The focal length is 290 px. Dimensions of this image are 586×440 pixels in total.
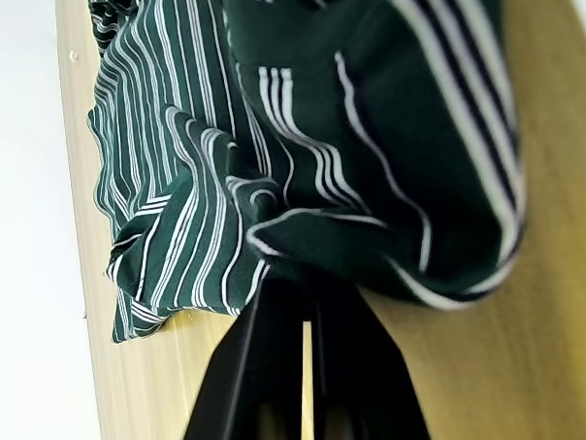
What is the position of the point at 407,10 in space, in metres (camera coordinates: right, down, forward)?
(0.025, -0.046, 0.066)

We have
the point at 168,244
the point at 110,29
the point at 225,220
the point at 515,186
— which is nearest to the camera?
the point at 515,186

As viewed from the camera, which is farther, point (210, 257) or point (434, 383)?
point (210, 257)

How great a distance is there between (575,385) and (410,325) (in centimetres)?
3.3

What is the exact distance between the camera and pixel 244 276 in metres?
0.11

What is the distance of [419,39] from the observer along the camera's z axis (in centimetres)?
6.7

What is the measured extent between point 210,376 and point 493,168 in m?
0.07

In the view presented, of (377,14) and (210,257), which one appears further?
(210,257)

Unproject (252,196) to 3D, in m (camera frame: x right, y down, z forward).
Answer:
(-0.014, -0.008, 0.101)

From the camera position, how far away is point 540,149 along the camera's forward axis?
6.3cm

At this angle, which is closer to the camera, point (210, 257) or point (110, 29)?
point (210, 257)

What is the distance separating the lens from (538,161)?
0.06m

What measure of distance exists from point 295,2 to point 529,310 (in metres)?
0.10

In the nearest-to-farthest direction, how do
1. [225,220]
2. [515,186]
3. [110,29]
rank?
[515,186]
[225,220]
[110,29]

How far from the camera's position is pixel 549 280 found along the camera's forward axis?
0.06 metres

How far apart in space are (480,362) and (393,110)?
0.07 meters

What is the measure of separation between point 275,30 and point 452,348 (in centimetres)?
10.3

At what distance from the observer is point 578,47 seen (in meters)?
0.06

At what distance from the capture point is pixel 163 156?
0.620 ft

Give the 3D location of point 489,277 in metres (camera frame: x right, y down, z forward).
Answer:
(0.042, 0.012, 0.062)

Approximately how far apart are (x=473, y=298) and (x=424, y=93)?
0.157 feet

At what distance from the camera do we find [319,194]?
0.09 metres

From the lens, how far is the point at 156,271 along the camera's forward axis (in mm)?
182
